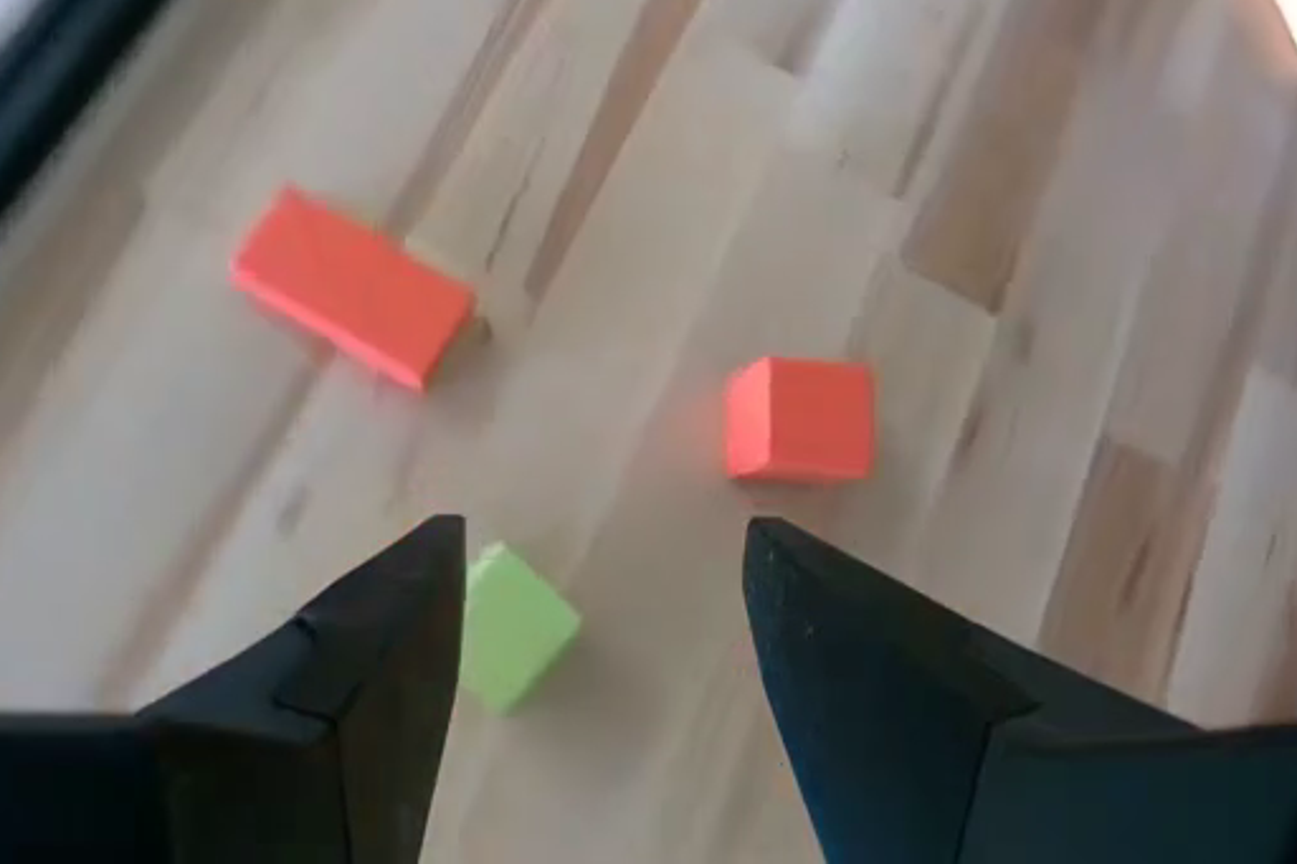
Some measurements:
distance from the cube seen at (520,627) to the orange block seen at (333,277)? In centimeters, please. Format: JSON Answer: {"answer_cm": 10.5}
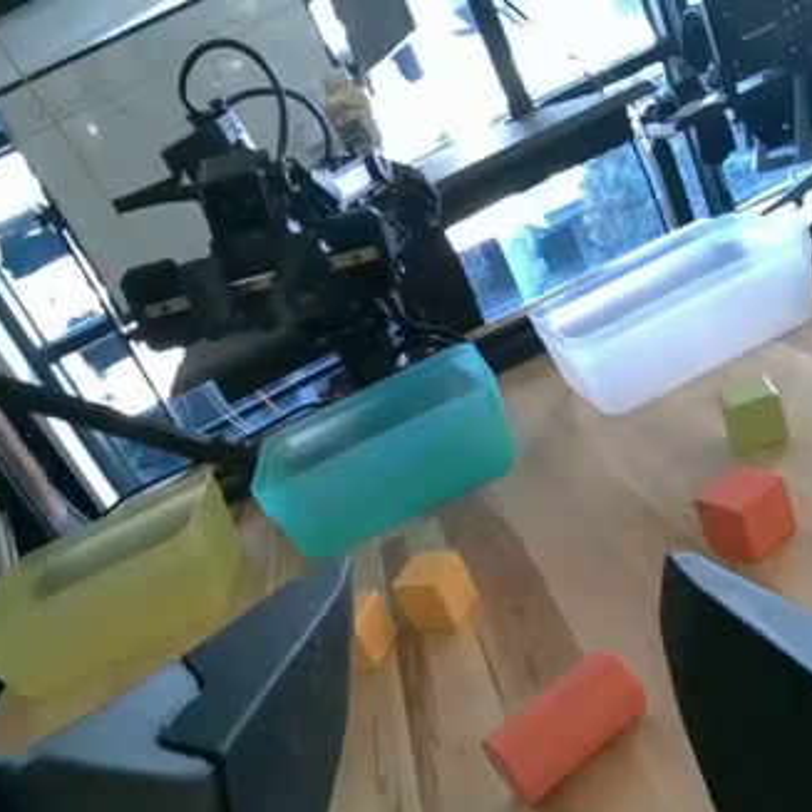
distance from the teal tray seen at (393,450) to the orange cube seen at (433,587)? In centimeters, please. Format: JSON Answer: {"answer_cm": 14.5}
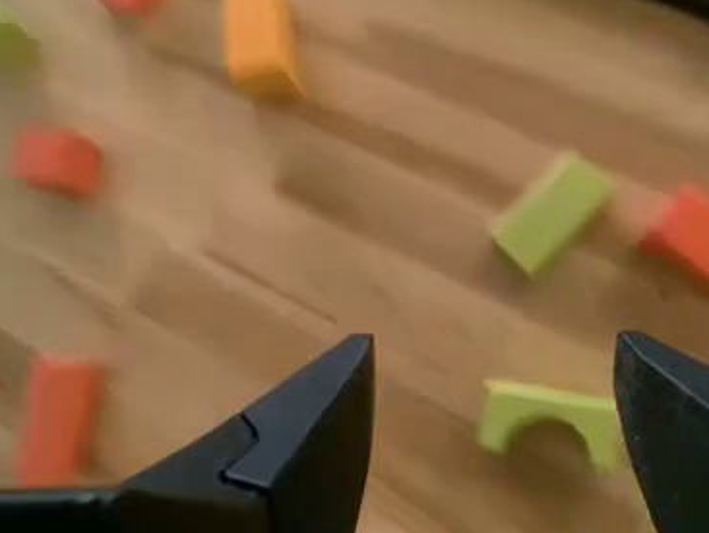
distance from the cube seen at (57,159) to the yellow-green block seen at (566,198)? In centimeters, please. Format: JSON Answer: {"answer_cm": 27.1}
